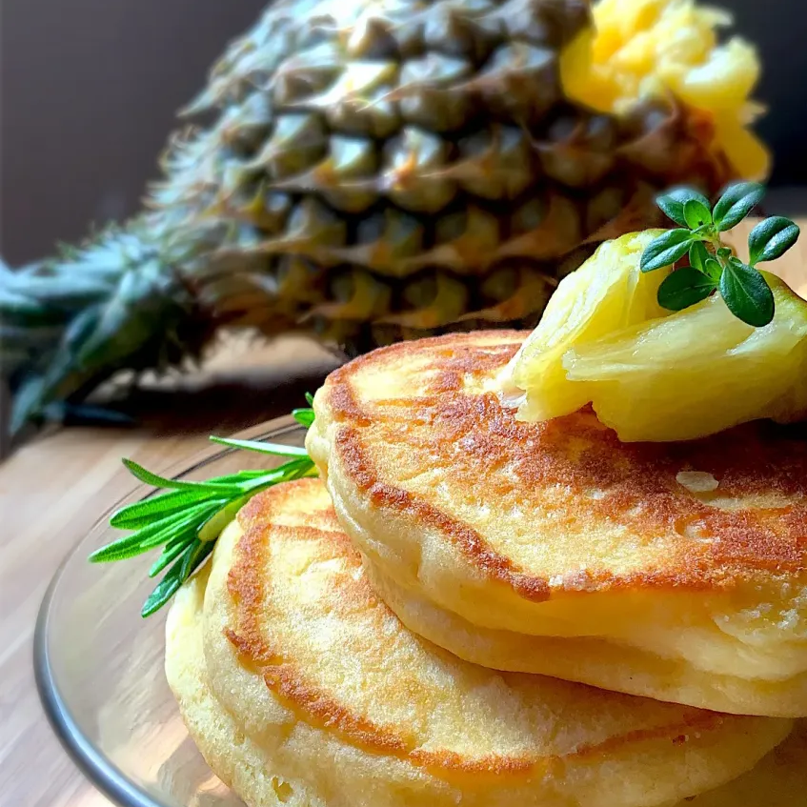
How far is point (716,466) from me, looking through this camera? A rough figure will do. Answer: 23 centimeters
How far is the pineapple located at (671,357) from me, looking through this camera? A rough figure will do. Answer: 23 centimeters
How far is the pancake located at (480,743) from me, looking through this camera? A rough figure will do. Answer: 22 centimeters
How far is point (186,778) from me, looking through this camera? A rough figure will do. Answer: 24 centimeters
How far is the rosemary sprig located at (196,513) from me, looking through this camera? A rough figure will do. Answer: 28 centimeters
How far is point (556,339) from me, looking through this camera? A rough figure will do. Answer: 24 centimeters
